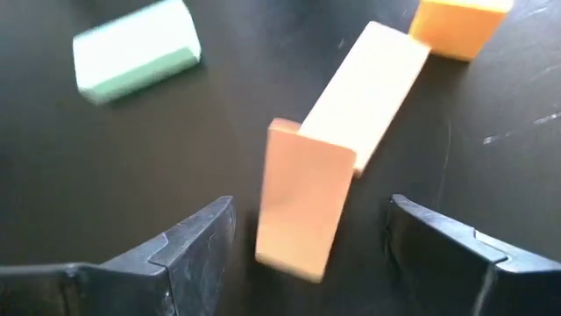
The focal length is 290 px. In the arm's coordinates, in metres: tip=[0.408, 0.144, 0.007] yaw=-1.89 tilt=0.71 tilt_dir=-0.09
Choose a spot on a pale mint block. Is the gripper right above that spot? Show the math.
Pale mint block: at (131, 52)
Spot straight below the gripper: (313, 208)
Error right in the picture ≈ -0.088 m
Error up in the picture ≈ 0.079 m
Picture right, in the arm's axes = (cos(yaw), sin(yaw)) = (cos(-1.89), sin(-1.89)) = (-0.314, -0.949)
Picture up, in the arm's axes = (-sin(yaw), cos(yaw)) = (0.949, -0.314)
Move = error right * picture right + error up * picture up = -0.088 * (-0.314, -0.949) + 0.079 * (0.949, -0.314) = (0.103, 0.059) m
Goal = tip + move = (0.408, 0.144) + (0.103, 0.059) = (0.511, 0.203) m
Distance to move = sqrt(0.103^2 + 0.059^2) = 0.119 m
Lined up (within 0.02 m)? 0.119 >= 0.02, so no
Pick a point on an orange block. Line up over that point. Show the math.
Orange block: at (454, 25)
Spot straight below the gripper: (313, 208)
Error right in the picture ≈ 0.060 m
Error up in the picture ≈ 0.070 m
Picture right, in the arm's axes = (cos(yaw), sin(yaw)) = (cos(-1.89), sin(-1.89)) = (-0.314, -0.949)
Picture up, in the arm's axes = (-sin(yaw), cos(yaw)) = (0.949, -0.314)
Move = error right * picture right + error up * picture up = 0.060 * (-0.314, -0.949) + 0.070 * (0.949, -0.314) = (0.048, -0.079) m
Goal = tip + move = (0.408, 0.144) + (0.048, -0.079) = (0.456, 0.065) m
Distance to move = sqrt(0.048^2 + (-0.079)^2) = 0.092 m
Lined up already (within 0.02 m)? 0.092 >= 0.02, so no
